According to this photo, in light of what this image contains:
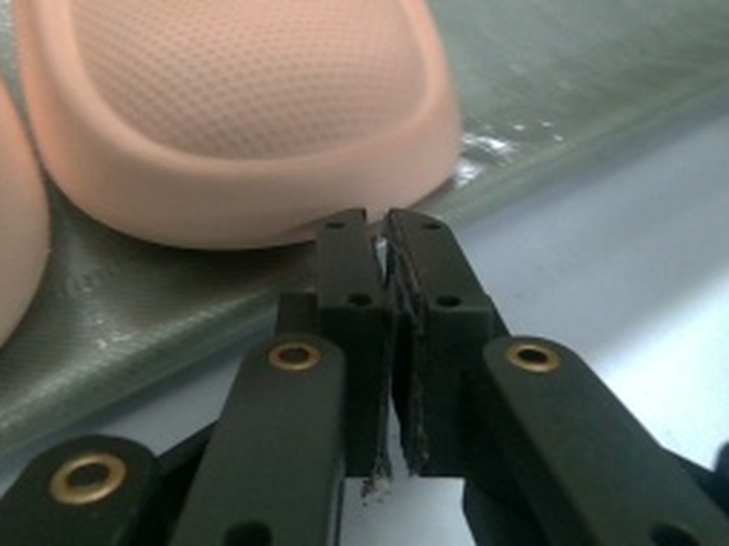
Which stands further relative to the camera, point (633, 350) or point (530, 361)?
point (633, 350)

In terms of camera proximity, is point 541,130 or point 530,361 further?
point 541,130

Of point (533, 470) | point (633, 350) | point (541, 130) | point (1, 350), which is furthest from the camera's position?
point (541, 130)

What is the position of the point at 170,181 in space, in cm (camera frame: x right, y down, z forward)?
(-3.3, -1.5, 10.3)

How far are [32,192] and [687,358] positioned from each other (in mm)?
134

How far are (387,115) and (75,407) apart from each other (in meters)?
0.076

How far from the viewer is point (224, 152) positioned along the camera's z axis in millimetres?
104

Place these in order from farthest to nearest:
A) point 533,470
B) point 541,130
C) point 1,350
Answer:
point 541,130 → point 1,350 → point 533,470

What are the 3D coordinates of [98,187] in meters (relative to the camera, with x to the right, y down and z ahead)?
(-0.046, -0.015, 0.106)

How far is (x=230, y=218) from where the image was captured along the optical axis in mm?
105

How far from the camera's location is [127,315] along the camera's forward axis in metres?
0.112

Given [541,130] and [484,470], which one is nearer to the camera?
[484,470]

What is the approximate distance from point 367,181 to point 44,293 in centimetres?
6.2

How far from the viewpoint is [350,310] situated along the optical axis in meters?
0.079

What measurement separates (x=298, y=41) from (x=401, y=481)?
3.24 inches

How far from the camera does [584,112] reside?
167 mm

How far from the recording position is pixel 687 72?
0.184 meters

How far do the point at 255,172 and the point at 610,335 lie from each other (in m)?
0.082

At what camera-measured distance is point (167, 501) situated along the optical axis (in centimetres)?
6.2

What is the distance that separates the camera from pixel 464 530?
0.108 m

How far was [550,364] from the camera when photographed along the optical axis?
0.246 ft

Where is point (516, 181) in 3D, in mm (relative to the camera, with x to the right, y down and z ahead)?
(35, -21, 147)

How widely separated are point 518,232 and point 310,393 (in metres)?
0.090
